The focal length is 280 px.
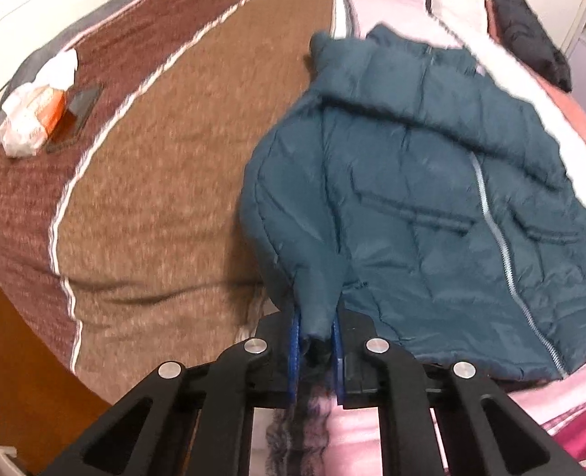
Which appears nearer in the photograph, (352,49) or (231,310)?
(231,310)

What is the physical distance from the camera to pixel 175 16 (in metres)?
0.512

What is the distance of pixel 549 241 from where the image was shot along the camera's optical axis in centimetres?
23.5

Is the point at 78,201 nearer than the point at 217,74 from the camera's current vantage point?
Yes

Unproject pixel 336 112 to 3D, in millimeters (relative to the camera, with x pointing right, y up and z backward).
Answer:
(48, 142, -298)

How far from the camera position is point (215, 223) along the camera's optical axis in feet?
0.830

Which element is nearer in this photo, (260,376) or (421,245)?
(260,376)

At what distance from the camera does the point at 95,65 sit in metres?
0.380

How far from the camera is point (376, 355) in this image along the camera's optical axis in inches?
2.80

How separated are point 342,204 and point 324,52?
260 millimetres

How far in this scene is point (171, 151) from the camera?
0.289 meters

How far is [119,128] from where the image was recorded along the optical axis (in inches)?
12.02

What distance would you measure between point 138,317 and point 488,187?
0.399 metres

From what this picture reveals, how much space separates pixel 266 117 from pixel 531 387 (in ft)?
1.329

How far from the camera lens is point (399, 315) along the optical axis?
0.189 metres

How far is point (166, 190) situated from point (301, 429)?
0.241 metres

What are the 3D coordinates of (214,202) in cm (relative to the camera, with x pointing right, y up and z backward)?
(-7.5, 3.3, -26.2)
